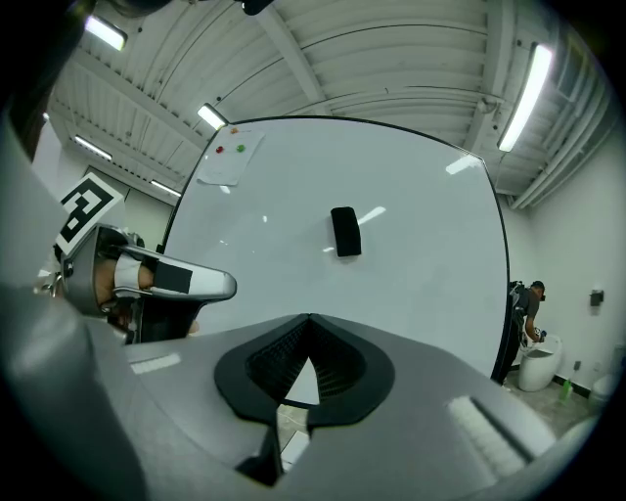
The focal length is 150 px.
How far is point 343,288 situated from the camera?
0.293 m

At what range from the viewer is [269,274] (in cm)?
31.7

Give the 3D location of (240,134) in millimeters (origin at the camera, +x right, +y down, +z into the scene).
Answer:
(-273, -420, 449)

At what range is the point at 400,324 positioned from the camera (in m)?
0.262

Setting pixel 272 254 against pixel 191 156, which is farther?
pixel 191 156

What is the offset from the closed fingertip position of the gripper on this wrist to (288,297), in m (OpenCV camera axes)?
(-0.045, 0.058, 0.195)

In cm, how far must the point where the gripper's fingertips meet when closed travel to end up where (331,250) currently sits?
21.7

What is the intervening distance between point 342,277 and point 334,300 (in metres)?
0.052

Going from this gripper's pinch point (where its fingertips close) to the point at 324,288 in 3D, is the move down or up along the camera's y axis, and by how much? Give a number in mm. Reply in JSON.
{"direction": "down", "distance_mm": 35}

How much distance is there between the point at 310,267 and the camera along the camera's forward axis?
311 millimetres

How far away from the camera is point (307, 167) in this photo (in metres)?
0.372

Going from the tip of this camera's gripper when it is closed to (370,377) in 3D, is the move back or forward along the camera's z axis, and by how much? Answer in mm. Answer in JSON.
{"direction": "back", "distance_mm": 64}

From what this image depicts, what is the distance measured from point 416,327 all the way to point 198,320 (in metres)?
0.528

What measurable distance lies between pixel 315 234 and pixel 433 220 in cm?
29.7

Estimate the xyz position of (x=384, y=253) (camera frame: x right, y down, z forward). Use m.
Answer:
(0.156, 0.018, 0.300)

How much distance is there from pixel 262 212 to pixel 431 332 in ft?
1.602

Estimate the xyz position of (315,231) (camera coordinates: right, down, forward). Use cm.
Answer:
(0.7, -3.2, 32.8)

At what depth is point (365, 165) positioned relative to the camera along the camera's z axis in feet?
1.170

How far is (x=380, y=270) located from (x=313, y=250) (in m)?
0.150

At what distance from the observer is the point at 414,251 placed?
29.3 cm

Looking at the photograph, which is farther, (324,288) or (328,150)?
(328,150)

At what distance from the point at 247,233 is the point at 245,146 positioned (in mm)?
327

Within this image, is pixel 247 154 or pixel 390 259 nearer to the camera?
pixel 390 259

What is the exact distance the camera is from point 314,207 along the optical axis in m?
0.342

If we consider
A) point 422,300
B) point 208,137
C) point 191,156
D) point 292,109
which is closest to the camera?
point 422,300

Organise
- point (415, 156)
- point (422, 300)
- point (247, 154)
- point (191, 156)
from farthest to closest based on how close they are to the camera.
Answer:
point (191, 156) > point (247, 154) > point (415, 156) > point (422, 300)

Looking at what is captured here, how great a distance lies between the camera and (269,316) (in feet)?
0.969
